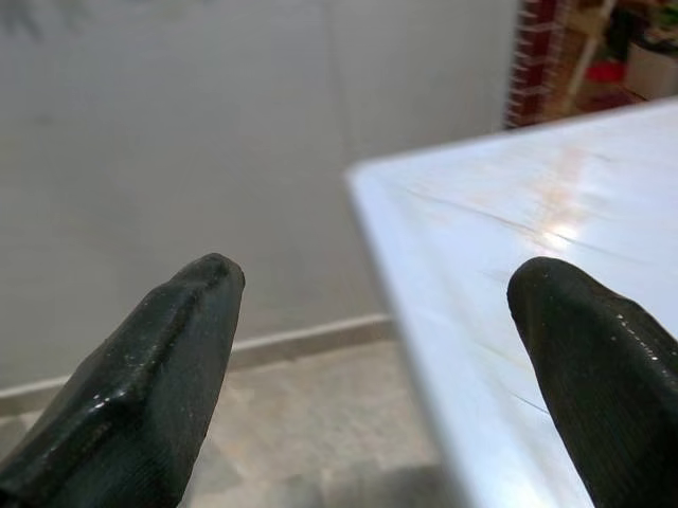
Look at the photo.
Who's farther from the camera here, point 297,365 or point 445,296?
point 297,365
What distance is point 354,183 from the camera at? Use centimetres. Number only.
35.1
How far away does point 160,326 sit from the point where this was shot? Use centimetres. Number only.
6.8
